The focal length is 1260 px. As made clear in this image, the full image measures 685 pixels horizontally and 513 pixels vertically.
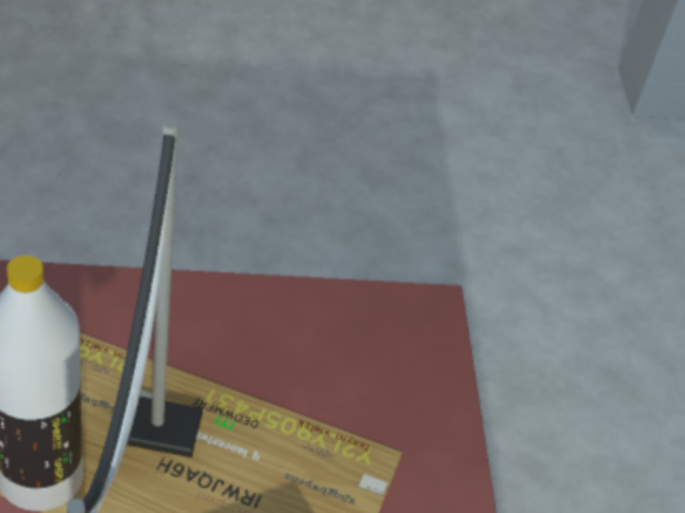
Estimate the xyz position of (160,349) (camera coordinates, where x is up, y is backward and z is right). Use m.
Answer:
(-0.091, -1.226, -0.178)

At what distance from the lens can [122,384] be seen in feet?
3.38

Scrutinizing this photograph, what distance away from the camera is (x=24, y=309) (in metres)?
1.06

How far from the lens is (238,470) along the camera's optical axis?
131.0 centimetres

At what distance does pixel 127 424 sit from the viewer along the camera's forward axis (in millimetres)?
1080

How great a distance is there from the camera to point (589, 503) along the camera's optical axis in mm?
2088

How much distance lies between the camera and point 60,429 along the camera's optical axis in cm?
116.1

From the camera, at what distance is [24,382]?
1093mm

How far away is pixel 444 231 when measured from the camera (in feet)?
8.16
